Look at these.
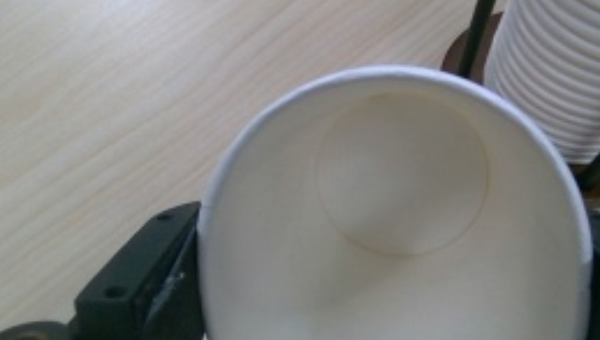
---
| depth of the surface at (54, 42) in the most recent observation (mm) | 259 |
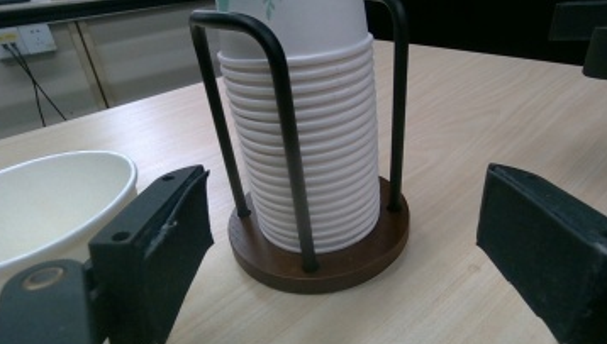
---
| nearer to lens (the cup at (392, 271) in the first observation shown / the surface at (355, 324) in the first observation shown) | surface at (355, 324) in the first observation shown |
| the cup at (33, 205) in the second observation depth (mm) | 171 |
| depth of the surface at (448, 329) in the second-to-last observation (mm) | 98 |
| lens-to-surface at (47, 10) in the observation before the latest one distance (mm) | 271 |
